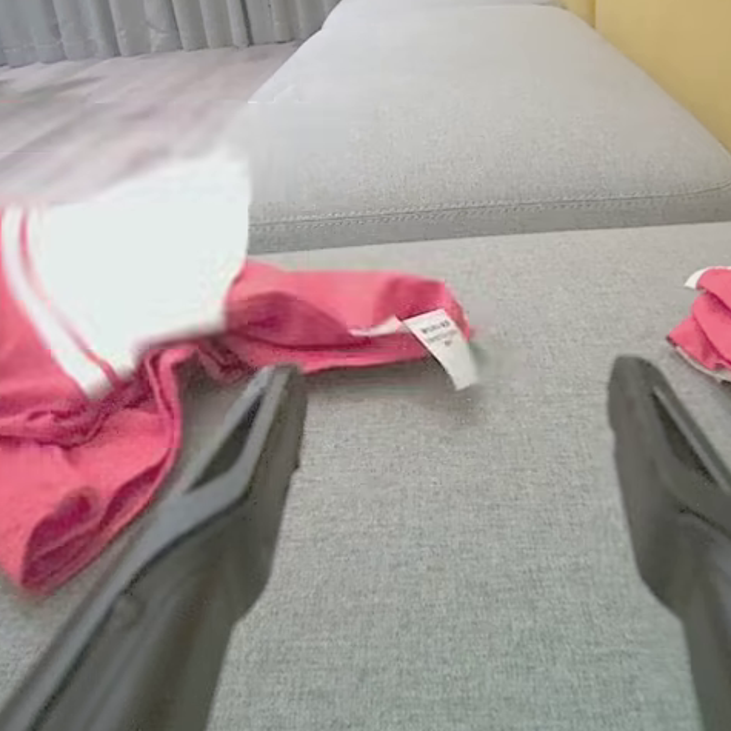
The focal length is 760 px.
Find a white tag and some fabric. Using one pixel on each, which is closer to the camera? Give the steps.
White tag: pixel (434, 330), depth ≈ 30.3 cm
Fabric: pixel (502, 130), depth ≈ 69.6 cm
Comparison: 30.3 < 69.6
Closer to the camera: white tag
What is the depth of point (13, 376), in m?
0.283
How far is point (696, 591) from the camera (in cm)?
7.8
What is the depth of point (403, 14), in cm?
140.3
